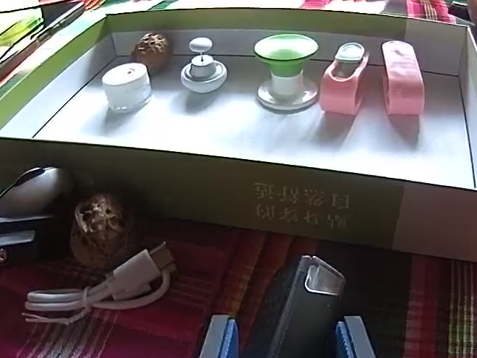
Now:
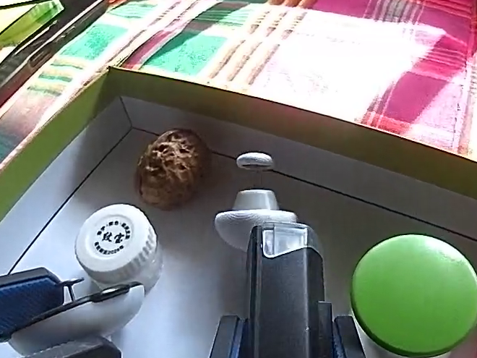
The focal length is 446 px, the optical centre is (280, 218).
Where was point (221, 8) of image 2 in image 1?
[166, 1]
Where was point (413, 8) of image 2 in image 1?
out of view
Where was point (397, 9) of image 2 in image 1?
out of view
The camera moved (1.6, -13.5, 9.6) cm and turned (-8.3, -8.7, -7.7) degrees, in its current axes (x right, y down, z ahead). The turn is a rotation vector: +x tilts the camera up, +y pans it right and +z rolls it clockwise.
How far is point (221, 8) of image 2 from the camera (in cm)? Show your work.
Same point in image 1: (166, 1)
Lens distortion: too large to triangulate
Depth ≈ 25.8 cm
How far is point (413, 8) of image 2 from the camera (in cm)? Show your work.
Same point in image 1: out of view, so can't triangulate
Depth ≈ 24.4 cm
